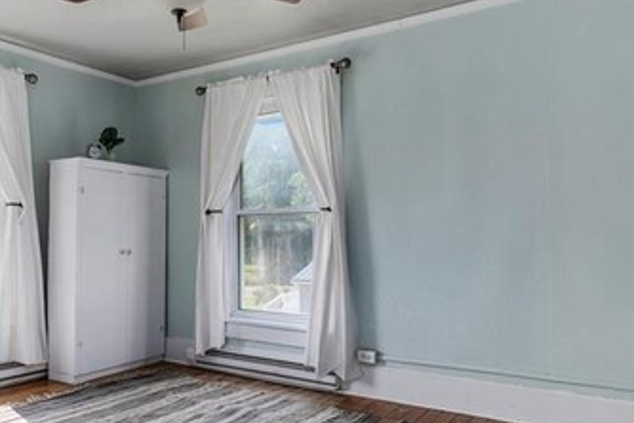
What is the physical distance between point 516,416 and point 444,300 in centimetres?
83

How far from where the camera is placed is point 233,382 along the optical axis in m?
4.29

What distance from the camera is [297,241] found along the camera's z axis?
4516mm

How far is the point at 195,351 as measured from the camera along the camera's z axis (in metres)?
4.69

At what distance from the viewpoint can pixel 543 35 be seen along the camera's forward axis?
3.71 metres

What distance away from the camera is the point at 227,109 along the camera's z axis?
4683mm

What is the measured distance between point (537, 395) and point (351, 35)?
2788 millimetres

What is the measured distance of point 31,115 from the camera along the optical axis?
4299 millimetres

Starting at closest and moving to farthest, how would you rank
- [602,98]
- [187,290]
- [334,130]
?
1. [602,98]
2. [334,130]
3. [187,290]

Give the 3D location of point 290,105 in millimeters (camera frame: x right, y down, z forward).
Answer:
(-233, -812, 4359)

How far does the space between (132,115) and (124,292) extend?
1823mm

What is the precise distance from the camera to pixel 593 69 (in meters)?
3.57

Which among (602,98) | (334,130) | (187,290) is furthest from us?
(187,290)

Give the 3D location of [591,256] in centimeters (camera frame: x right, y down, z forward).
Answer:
(157, 28, 350)

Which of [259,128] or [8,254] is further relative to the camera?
[259,128]

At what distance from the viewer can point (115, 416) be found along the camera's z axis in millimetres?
3301

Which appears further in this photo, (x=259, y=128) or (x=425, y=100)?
(x=259, y=128)

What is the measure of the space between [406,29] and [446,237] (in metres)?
1.49

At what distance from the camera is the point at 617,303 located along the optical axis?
11.2 ft

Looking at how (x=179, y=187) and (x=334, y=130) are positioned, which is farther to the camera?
(x=179, y=187)

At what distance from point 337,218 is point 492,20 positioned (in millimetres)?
1619

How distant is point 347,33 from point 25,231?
2886 millimetres

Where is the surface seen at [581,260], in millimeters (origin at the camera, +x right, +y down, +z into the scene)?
(1532, 301, 3522)
